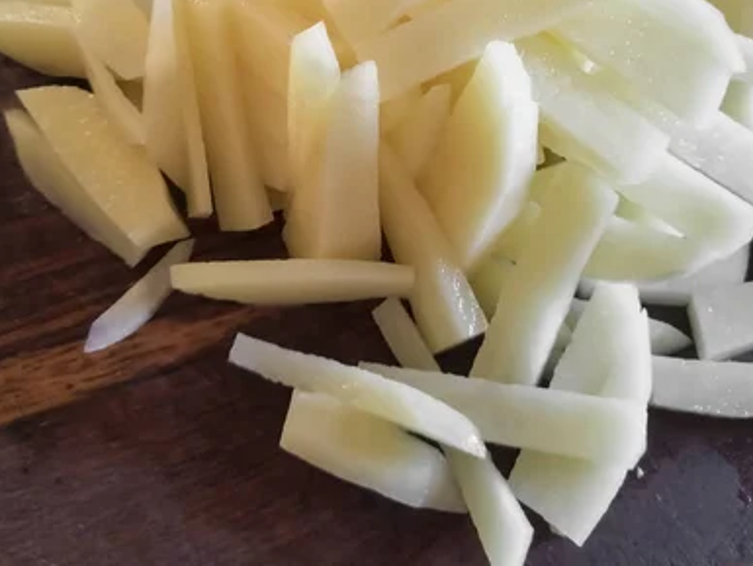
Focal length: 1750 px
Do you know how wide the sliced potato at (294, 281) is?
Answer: 0.009 meters
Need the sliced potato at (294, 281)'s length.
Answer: 0.048 meters
